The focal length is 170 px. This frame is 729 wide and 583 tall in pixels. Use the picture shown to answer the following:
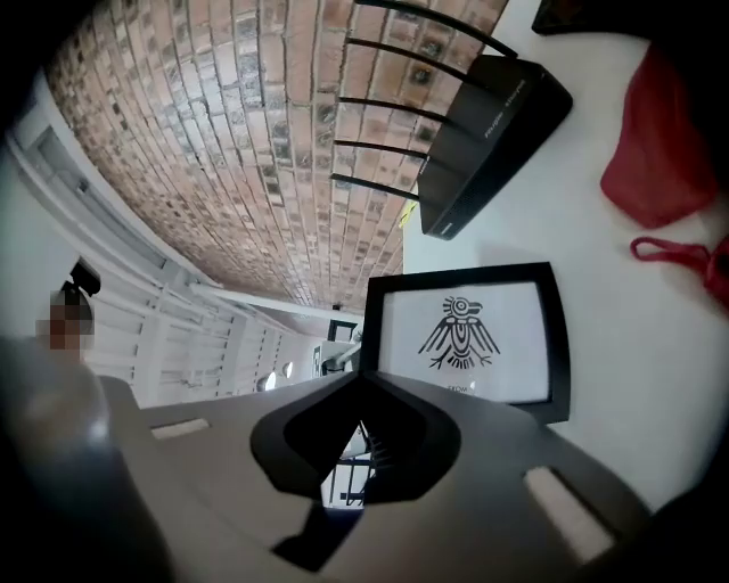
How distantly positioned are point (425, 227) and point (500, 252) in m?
0.12

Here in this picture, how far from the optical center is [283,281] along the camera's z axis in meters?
1.34

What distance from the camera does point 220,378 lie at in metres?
2.16

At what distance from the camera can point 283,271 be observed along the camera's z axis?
1.15 meters

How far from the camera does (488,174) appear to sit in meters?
0.14

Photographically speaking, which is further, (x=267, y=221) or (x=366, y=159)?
(x=267, y=221)

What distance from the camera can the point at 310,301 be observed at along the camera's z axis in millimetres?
1764

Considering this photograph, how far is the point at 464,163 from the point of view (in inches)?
6.16

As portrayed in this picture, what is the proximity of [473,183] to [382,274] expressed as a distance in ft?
2.86

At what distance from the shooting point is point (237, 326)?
8.466 ft

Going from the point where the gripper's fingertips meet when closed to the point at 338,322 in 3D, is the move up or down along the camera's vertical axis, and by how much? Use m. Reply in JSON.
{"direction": "down", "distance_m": 0.309}

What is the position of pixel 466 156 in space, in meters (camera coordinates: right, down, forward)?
(0.119, -0.148, 0.152)

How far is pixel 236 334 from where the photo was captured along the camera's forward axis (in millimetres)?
2523

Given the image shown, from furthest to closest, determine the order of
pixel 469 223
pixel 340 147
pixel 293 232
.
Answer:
pixel 293 232
pixel 340 147
pixel 469 223

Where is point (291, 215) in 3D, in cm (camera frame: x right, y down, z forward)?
(-28.6, -28.5, 64.0)

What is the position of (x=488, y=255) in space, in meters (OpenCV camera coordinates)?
(0.143, -0.035, 0.169)

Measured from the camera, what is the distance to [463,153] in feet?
0.52

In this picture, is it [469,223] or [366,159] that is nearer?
[469,223]

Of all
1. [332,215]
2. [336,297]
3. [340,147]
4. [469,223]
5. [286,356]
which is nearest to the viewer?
[469,223]

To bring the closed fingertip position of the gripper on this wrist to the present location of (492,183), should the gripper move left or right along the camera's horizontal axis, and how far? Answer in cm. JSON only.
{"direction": "right", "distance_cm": 14.9}

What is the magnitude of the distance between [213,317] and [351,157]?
2.51 m

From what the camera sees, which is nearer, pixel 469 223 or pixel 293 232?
pixel 469 223

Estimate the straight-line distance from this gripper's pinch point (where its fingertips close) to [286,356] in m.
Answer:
3.96

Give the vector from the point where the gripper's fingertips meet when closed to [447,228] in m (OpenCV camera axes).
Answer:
(0.127, -0.135, 0.116)

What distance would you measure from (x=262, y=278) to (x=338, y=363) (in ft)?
4.62

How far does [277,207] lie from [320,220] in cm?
17.9

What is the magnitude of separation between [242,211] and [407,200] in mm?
672
